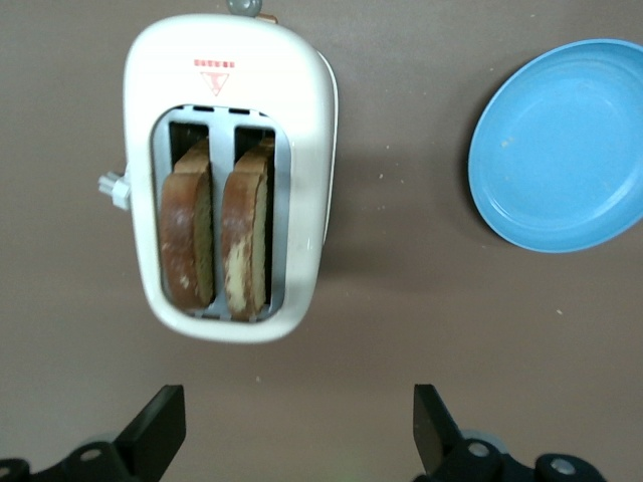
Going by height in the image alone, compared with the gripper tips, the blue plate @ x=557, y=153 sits higher.
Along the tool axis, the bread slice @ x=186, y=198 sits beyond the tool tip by 3 inches.
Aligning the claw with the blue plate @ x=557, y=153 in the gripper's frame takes 9 inches to the right and 5 inches up.
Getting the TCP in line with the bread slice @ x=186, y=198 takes 3 inches to the left and 3 inches up.
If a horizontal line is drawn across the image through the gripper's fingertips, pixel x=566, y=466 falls below it.
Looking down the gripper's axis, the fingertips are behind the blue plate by 9 inches.
